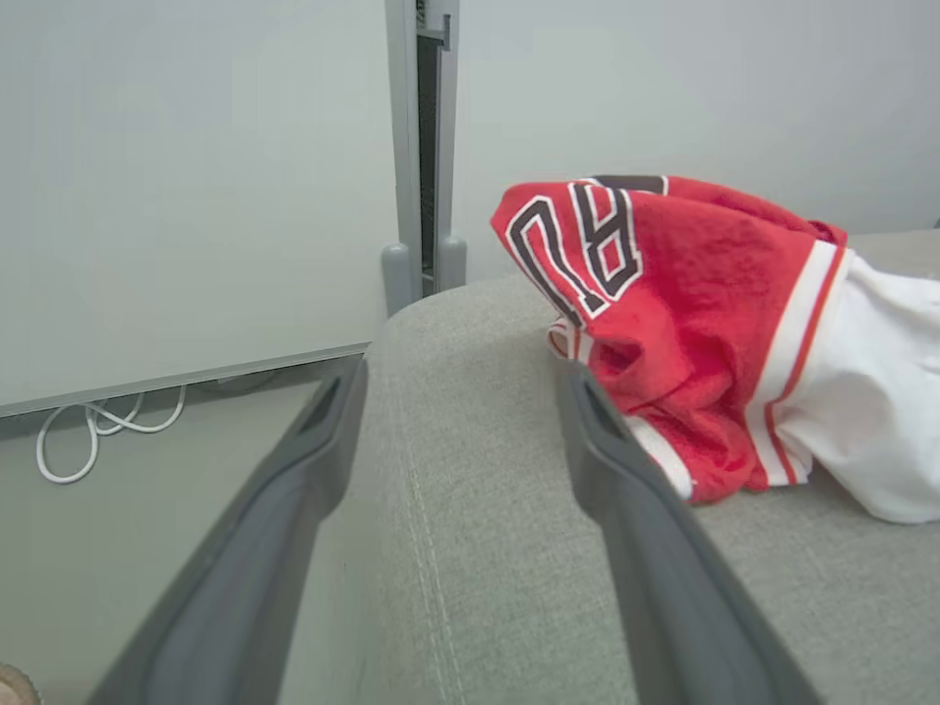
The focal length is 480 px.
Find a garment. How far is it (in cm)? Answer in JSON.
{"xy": [778, 357], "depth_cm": 18.5}
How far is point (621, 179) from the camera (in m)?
0.209
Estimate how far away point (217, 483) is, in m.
0.631
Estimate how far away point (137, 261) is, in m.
0.552
